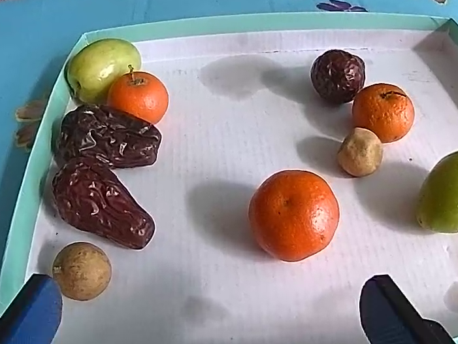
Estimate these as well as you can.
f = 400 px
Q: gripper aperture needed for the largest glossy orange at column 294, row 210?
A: 3.8 centimeters.
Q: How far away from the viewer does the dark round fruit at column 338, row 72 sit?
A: 22.4 centimeters.
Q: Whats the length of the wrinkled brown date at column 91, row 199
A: 5.1 centimeters.
